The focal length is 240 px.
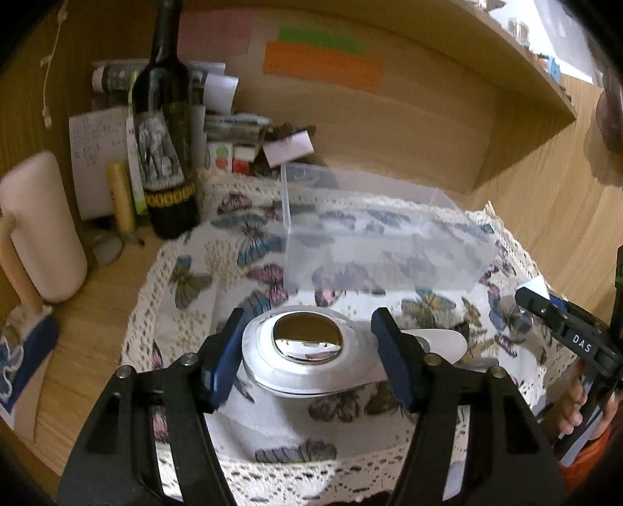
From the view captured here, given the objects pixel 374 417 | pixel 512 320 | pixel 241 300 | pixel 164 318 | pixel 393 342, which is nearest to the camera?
pixel 393 342

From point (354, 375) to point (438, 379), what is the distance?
4.1cm

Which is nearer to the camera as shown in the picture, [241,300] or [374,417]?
[374,417]

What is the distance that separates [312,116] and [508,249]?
473 mm

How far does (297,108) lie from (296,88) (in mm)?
37

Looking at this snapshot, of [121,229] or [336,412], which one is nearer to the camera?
[336,412]

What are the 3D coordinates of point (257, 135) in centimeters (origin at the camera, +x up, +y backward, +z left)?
(15.1, -28.1, 7.1)

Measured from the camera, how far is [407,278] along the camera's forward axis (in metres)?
0.241

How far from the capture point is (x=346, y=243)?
0.646ft

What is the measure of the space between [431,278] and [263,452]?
0.772 feet

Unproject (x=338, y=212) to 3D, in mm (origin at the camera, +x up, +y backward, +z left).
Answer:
(60, -366, -41)

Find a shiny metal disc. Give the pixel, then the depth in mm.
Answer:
(307,342), 94 mm

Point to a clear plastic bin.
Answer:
(370, 241)

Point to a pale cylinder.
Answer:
[42, 225]

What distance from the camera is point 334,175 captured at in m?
0.319

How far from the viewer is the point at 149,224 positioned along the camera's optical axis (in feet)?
0.911

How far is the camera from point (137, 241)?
9.78 inches

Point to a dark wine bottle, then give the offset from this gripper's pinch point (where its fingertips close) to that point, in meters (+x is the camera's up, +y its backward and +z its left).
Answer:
[168, 148], offset (0.141, -0.068, 0.148)

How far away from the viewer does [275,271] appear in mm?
242

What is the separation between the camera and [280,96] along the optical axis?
33.9cm

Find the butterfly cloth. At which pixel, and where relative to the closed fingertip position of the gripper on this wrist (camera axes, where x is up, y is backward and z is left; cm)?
(233,272), offset (1.4, -10.3, 7.9)

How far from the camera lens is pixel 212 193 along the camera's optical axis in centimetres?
30.9
